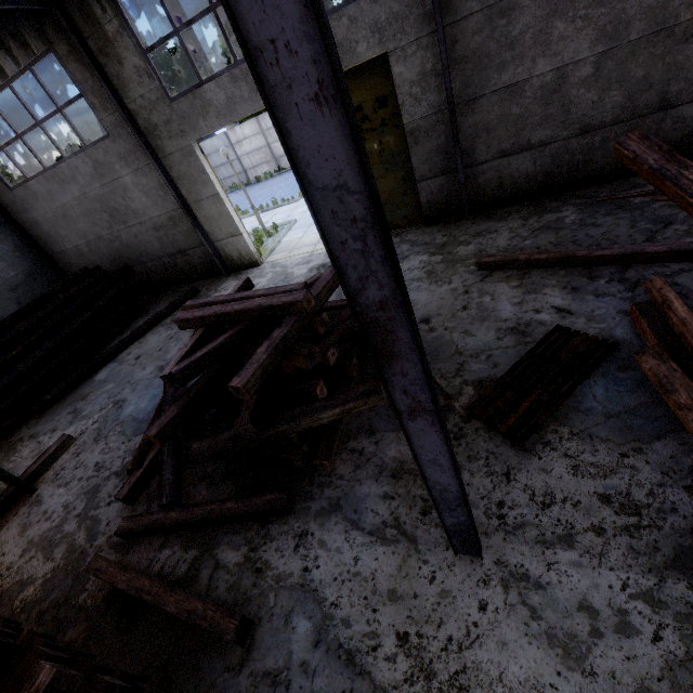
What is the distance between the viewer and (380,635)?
3.16 m

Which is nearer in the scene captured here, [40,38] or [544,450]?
[544,450]

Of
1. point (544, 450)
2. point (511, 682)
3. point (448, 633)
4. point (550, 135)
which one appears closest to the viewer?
point (511, 682)

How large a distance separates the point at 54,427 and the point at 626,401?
1118cm

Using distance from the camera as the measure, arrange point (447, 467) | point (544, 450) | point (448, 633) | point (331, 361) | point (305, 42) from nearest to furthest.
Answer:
1. point (305, 42)
2. point (447, 467)
3. point (448, 633)
4. point (544, 450)
5. point (331, 361)

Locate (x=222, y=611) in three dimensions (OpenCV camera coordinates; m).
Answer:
(-1.27, 2.71, 3.55)

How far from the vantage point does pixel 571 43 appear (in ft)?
21.2

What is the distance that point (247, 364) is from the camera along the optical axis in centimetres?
417

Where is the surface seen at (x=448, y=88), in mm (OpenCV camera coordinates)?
(2106, -5316, 7133)

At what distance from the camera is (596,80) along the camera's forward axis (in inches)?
264

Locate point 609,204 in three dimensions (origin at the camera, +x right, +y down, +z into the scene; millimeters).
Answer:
(5405, -2931, 7133)

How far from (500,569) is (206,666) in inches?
120

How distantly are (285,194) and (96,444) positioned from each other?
16462 millimetres

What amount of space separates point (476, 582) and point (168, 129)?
11790 millimetres

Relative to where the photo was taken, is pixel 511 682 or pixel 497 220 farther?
pixel 497 220

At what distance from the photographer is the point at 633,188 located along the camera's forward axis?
7230mm

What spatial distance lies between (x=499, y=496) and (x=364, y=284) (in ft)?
10.6

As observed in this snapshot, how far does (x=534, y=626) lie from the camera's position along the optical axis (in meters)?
2.85

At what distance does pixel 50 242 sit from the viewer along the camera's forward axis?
13430mm

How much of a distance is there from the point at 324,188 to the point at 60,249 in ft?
55.4

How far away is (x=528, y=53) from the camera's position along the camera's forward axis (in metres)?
6.68

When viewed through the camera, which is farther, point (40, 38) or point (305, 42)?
point (40, 38)

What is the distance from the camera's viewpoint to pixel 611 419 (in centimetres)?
388
